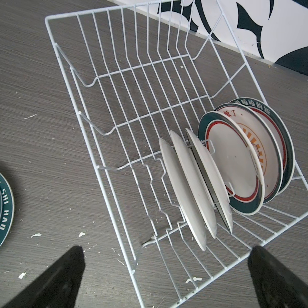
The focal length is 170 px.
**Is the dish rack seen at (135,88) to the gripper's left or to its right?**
Left for the dish rack seen at (135,88).

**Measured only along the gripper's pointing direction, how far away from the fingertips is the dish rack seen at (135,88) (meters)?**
Around 0.363 m forward.

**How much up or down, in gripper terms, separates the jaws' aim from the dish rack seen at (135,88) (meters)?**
Approximately 0.039 m up.

